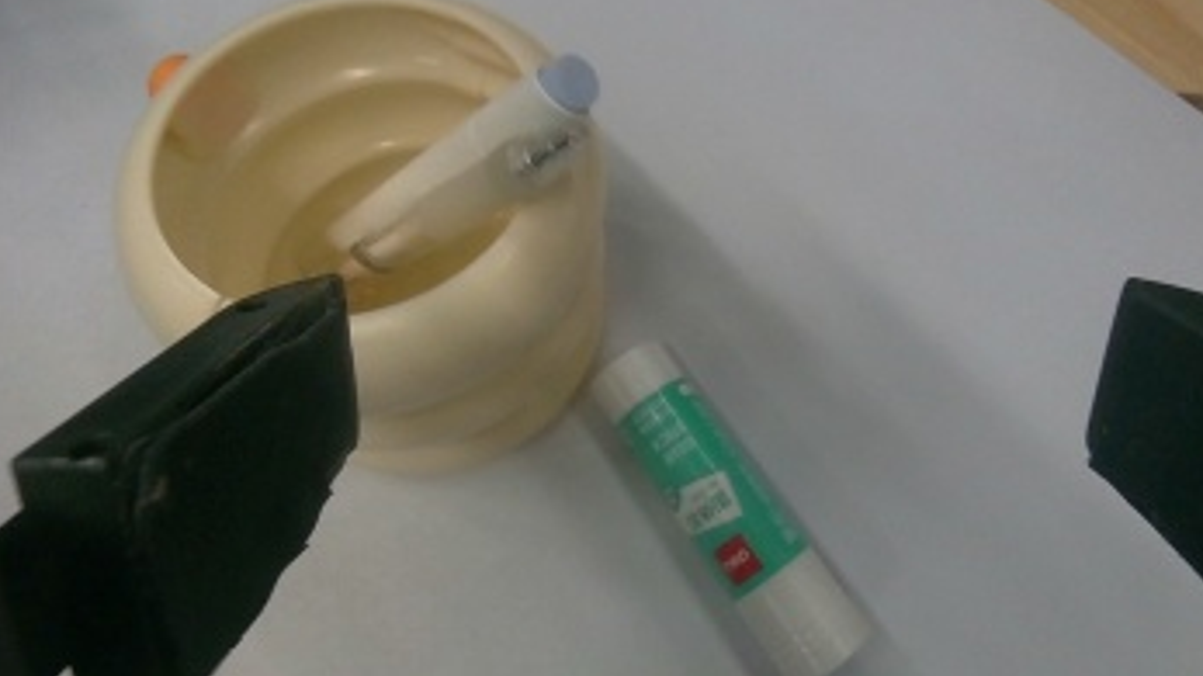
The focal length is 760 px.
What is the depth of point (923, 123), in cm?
28.3
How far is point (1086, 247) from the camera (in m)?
0.26
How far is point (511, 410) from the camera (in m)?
0.19
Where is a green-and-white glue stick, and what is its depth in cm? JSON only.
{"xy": [806, 618], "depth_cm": 18.6}
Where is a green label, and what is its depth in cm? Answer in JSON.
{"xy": [750, 539], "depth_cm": 19.3}
